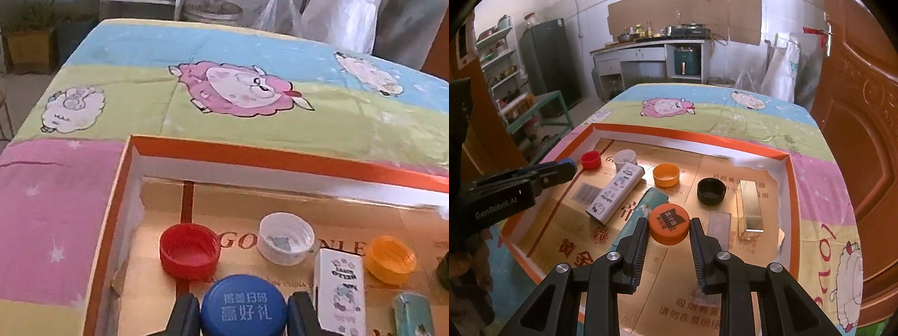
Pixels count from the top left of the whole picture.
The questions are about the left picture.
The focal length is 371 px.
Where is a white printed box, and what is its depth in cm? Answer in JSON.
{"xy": [342, 299], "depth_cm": 17.0}
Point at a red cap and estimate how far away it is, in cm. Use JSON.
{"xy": [188, 253], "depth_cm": 18.3}
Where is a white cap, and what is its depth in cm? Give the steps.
Location: (285, 239)
Opposite edges: (257, 235), (315, 243)
Size in pixels = √((315 − 257)² + (243 − 235)²) = 59 px
Real size ≈ 3.2 cm
Depth = focal length × real size ÷ size in pixels = 371 × 3.2 ÷ 59 = 20.1 cm
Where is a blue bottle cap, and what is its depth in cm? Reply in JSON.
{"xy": [244, 323], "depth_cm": 11.4}
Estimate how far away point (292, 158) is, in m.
0.22
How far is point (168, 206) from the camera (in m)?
0.21
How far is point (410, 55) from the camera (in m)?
1.28
